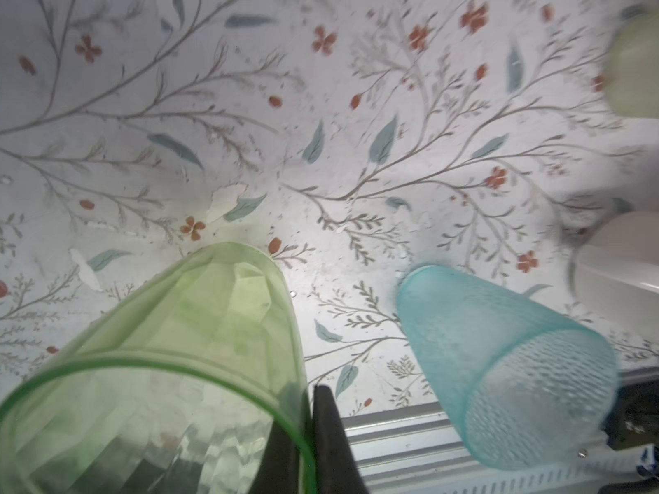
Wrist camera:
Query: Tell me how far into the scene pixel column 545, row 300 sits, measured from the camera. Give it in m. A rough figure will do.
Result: It's about 0.25 metres away.
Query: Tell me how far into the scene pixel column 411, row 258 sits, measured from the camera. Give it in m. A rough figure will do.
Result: It's about 0.21 metres away.
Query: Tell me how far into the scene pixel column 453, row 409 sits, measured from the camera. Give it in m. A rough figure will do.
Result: It's about 0.13 metres away.
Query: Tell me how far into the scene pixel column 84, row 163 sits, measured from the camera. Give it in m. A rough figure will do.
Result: It's about 0.15 metres away.
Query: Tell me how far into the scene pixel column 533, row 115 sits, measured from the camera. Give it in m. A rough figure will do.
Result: It's about 0.20 metres away.
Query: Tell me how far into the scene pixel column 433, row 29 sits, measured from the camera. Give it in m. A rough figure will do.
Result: It's about 0.17 metres away.
